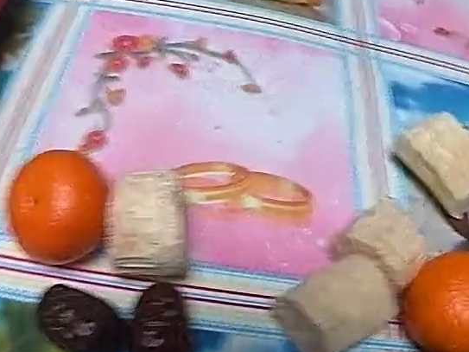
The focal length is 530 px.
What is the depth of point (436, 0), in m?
0.315
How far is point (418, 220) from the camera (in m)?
0.207
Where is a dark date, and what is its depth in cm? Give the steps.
Location: (163, 344)
Opposite edges: (131, 327), (188, 327)
Apparent span = 188 - 131 = 57 px
Real span ≈ 1.6 cm
Depth = focal length * real span / apparent span = 530 * 1.6 / 57 = 14.9 cm
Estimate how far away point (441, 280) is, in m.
0.160
